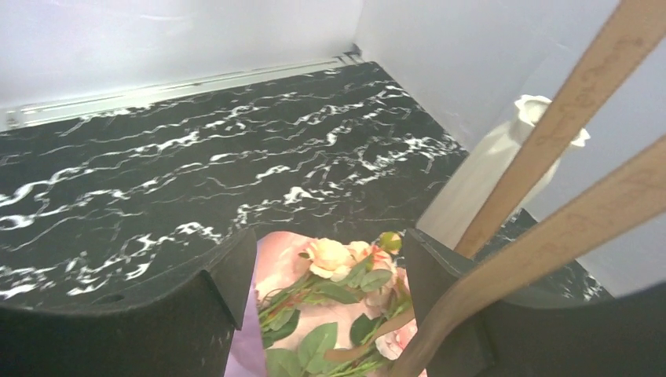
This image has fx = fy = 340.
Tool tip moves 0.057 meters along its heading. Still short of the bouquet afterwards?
Yes.

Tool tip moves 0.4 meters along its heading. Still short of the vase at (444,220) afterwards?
No.

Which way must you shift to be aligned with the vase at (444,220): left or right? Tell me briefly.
Right, I think.

